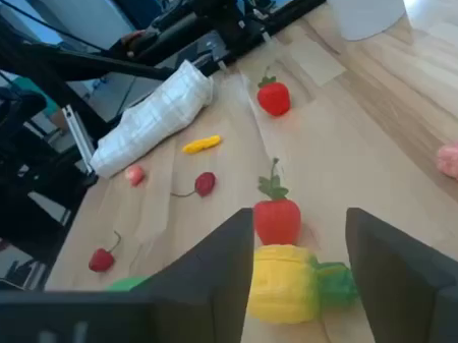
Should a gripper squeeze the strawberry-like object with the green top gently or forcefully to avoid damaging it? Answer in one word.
Gently
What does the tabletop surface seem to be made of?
The tabletop seems to be made of wood or a wood-look material.
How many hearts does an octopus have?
Three hearts
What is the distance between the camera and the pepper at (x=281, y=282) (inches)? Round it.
8 inches
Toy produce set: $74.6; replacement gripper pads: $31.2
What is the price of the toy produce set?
The toy produce set costs $74.6.
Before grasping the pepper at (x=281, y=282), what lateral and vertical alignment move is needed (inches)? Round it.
0 inches left, 3 inches down
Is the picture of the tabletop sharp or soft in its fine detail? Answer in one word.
Soft
